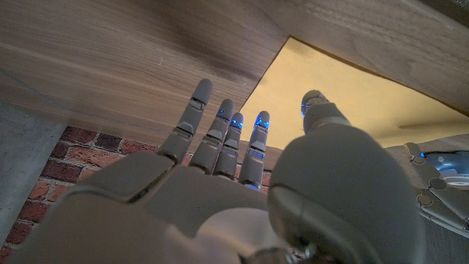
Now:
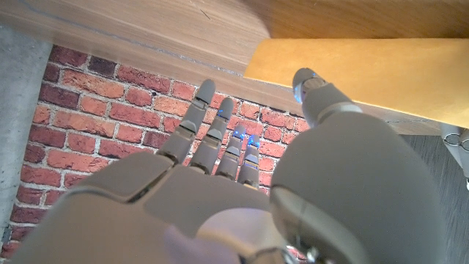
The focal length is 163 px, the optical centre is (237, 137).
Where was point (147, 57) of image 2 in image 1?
[150, 135]
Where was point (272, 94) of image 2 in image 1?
hidden
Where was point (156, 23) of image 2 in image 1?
[163, 117]
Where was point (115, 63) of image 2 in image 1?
[120, 138]
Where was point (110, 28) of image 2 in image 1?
[124, 119]
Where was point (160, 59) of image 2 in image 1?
[161, 136]
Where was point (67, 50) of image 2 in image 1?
[78, 130]
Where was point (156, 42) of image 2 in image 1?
[160, 127]
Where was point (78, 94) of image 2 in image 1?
[81, 167]
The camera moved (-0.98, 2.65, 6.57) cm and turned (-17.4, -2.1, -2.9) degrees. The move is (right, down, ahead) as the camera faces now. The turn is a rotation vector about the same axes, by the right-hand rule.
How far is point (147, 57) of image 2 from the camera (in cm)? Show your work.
In image 1: (150, 135)
Lens distortion: small, but non-square pixels can throw off triangulation
Depth ≈ 49.3 cm
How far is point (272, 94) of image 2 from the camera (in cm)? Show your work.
In image 1: hidden, so can't triangulate
Depth ≈ 56.5 cm
